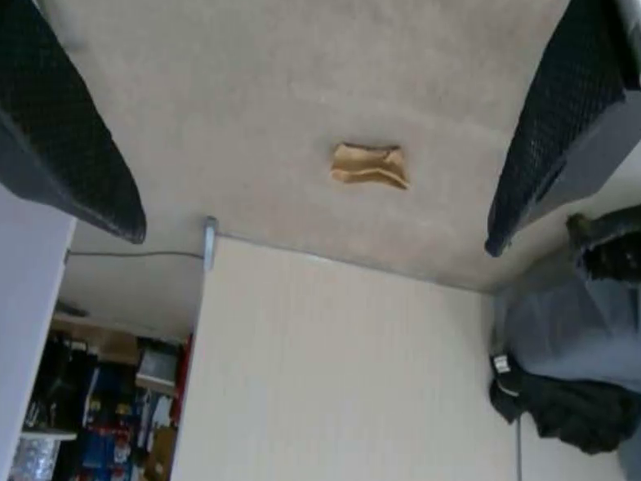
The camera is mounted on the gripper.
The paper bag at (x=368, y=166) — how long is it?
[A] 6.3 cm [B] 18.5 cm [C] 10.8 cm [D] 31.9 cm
B
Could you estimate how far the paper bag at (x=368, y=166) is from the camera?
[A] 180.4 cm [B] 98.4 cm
B
